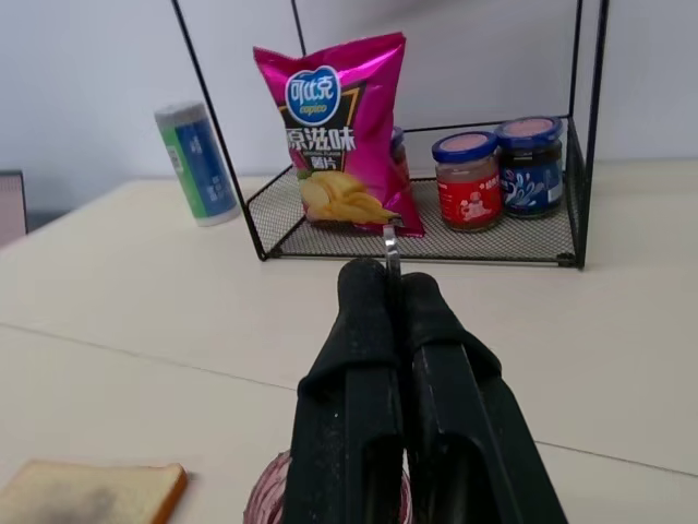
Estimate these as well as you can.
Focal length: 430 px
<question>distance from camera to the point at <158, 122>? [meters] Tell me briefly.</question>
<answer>The point at <158, 122> sits about 0.502 m away.</answer>
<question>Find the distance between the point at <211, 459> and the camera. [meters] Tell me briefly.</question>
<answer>Approximately 0.249 m.</answer>
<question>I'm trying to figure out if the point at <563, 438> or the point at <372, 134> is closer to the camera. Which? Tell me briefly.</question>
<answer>Going with the point at <563, 438>.</answer>
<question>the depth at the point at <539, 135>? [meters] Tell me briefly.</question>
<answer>0.369 m, roughly.</answer>
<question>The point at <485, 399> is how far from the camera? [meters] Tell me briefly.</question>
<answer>I'd say 0.064 m.</answer>
